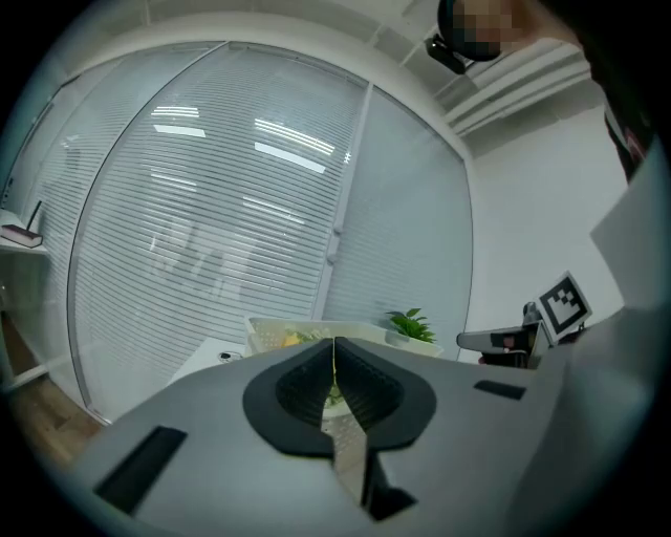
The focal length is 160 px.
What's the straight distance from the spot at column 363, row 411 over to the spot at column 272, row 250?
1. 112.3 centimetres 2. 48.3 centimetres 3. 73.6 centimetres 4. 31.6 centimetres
2.
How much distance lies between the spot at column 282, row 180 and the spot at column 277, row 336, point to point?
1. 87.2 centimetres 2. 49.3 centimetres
2.
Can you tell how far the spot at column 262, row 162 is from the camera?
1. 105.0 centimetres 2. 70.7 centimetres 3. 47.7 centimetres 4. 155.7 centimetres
3.
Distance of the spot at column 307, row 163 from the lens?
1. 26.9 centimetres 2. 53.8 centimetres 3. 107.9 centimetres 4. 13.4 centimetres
2.
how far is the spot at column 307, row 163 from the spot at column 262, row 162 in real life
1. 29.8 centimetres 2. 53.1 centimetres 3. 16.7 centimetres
3.
